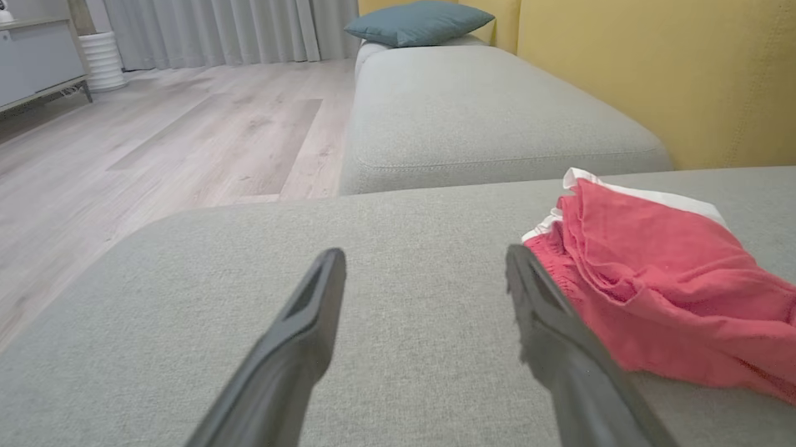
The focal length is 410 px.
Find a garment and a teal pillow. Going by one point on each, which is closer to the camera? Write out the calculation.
Garment: at (696, 317), depth ≈ 19.0 cm
Teal pillow: at (429, 21), depth ≈ 159.5 cm
Comparison: 19.0 < 159.5
Answer: garment
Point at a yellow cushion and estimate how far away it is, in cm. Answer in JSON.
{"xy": [741, 25], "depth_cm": 57.0}
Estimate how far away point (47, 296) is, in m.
0.889
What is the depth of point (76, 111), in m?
2.306
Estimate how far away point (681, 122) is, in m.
0.699
